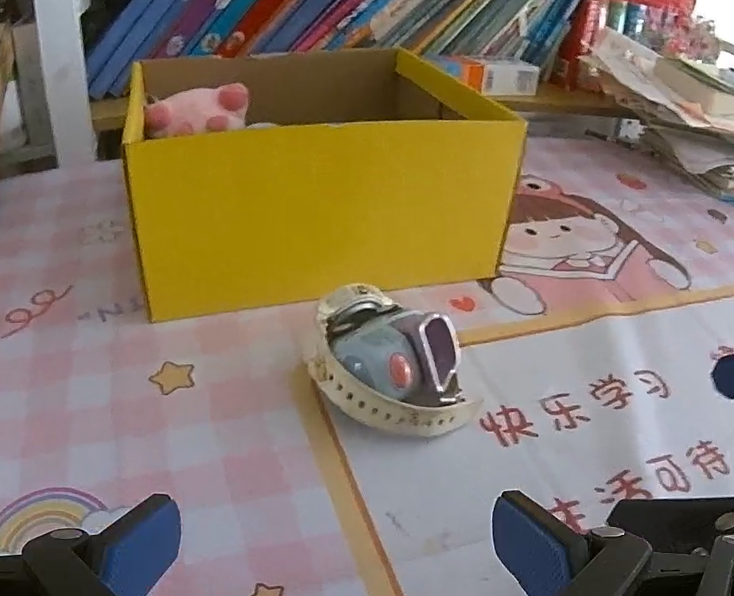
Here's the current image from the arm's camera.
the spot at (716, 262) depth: 488 millimetres
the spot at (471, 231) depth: 389 millimetres
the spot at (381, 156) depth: 333 millimetres
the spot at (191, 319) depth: 358 millimetres
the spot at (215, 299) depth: 357 millimetres
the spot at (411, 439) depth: 292 millimetres
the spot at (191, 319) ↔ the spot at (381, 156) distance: 152 millimetres
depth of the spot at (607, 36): 744 millimetres
